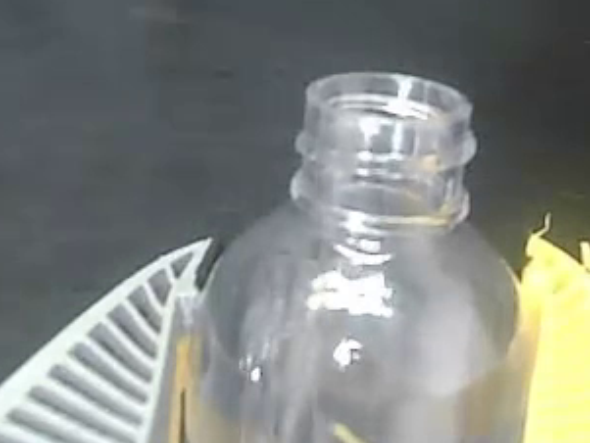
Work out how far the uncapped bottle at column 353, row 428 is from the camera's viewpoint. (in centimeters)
10.4 cm.
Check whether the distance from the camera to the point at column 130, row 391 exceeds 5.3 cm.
Yes.
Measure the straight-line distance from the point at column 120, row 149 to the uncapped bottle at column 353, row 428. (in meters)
0.093 m.
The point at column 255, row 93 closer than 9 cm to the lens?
No.
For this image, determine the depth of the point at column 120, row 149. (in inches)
7.0 in.
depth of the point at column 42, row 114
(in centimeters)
17.7 cm.
